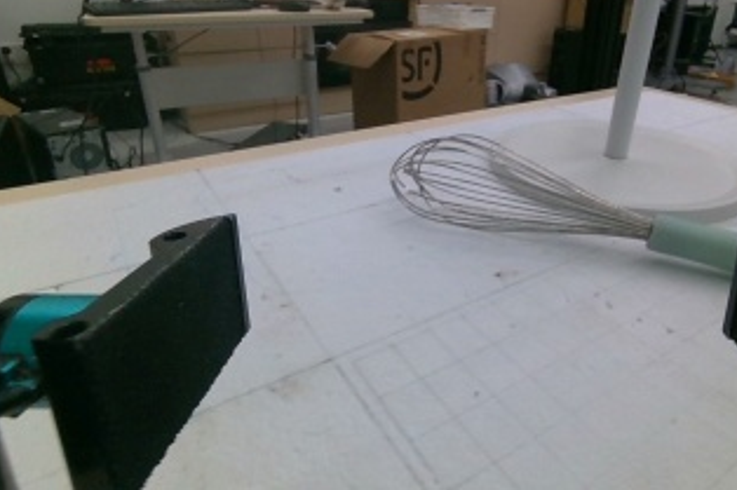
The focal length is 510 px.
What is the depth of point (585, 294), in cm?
27.2
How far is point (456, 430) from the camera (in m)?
0.19
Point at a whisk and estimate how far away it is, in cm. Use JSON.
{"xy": [463, 181], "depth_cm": 40.8}
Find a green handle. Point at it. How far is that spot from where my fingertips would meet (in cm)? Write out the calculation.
Where the fingertips would meet: at (477, 242), depth ~ 11.4 cm
Green handle: at (698, 242), depth ~ 28.3 cm
Forward = object depth - fingertip depth = 28.3 - 11.4 = 16.9 cm
Right of the fingertips ~ 13.8 cm
Down from the fingertips ~ 1.1 cm
Straight-line distance = sqrt(forward**2 + right**2 + down**2) = sqrt(16.9**2 + 13.8**2 + 1.1**2) = 21.8 cm
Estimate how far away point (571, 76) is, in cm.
326.3
